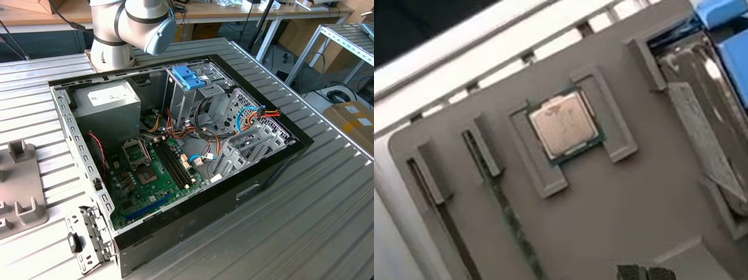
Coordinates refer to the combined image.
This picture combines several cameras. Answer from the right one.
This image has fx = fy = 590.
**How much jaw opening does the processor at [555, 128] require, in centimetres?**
~3.3 centimetres

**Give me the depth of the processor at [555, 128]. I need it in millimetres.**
~352 millimetres

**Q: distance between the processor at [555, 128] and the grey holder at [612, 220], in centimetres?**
~6.8 centimetres

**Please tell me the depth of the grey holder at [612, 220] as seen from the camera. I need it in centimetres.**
~36.2 centimetres

